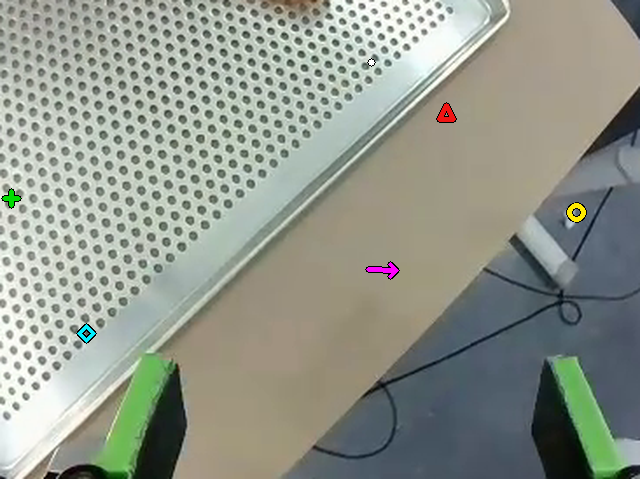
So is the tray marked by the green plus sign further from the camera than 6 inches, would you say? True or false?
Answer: true
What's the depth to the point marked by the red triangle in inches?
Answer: 14.0 inches
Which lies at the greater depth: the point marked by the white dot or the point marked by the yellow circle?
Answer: the point marked by the yellow circle
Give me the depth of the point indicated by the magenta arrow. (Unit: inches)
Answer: 13.6 inches
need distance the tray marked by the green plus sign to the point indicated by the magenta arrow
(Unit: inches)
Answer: 8.2 inches
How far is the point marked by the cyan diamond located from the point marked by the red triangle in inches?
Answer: 9.2 inches
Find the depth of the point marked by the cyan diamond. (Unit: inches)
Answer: 12.1 inches
